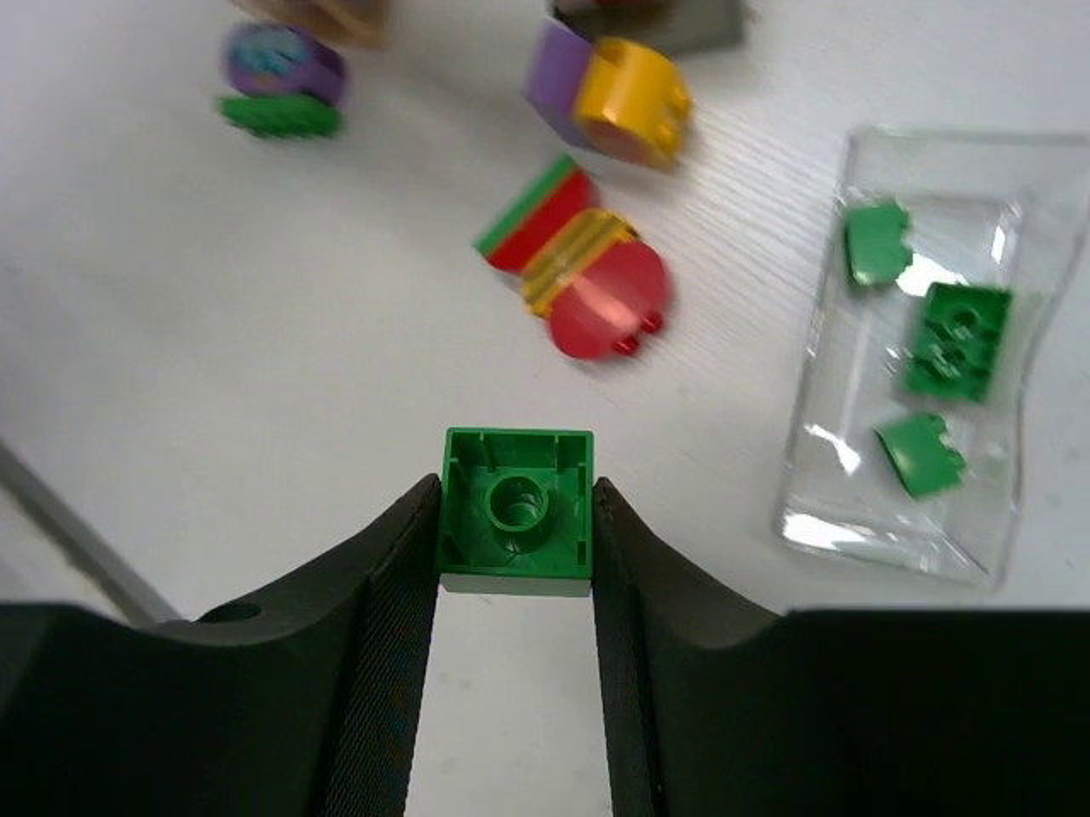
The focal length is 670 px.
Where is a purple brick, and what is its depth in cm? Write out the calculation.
Position in the image: (562, 58)
Edges: (527, 82), (581, 84)
Size in pixels = √((581 - 527)² + (84 - 82)²) = 54 px
True size ≈ 2.4 cm
Depth = focal length × true size / size in pixels = 670 × 2.4 / 54 = 29.8 cm
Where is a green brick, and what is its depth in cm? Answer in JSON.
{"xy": [516, 485], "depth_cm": 13.6}
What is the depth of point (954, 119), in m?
0.289
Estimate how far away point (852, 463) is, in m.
0.309
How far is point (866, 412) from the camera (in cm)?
30.6
